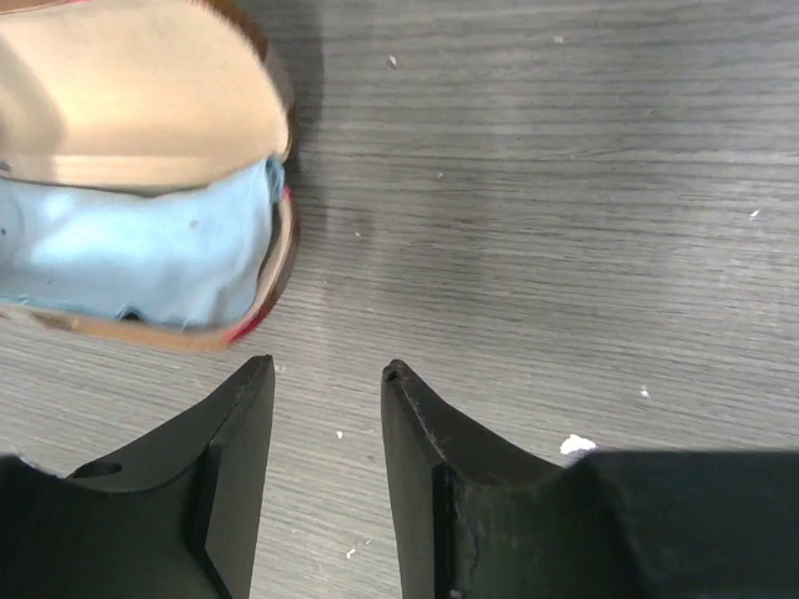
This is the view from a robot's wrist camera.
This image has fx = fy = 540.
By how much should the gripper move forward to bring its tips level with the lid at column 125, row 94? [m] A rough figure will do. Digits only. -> 0.08
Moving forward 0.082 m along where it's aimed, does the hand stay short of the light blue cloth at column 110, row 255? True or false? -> False
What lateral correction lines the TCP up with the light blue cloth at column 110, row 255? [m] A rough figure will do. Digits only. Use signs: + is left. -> +0.07
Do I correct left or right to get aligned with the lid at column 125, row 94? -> left
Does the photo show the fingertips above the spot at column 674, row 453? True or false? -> True
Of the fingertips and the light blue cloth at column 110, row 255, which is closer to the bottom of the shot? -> The fingertips
